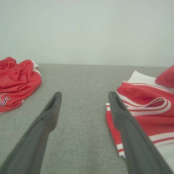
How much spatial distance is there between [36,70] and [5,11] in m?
0.375

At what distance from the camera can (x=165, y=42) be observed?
22.80 inches

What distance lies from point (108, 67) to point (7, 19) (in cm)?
50.0

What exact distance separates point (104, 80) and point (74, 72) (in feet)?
0.338

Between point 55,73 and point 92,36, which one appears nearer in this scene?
point 55,73

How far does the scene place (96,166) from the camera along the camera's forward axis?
154 millimetres

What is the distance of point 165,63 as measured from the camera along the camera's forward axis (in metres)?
0.631

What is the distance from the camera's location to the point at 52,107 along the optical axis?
86mm

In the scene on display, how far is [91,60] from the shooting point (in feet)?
2.000

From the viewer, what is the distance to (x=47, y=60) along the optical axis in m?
0.600

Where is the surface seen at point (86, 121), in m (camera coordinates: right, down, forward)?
(-0.001, 0.064, 0.209)

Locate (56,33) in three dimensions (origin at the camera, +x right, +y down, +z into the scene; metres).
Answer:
(-0.140, -0.252, 0.542)

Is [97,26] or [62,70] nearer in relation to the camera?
[62,70]

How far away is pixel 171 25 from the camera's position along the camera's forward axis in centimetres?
54.3

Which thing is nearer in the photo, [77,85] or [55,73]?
[77,85]

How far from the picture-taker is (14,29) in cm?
52.5

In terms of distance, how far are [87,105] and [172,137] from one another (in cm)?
15.4
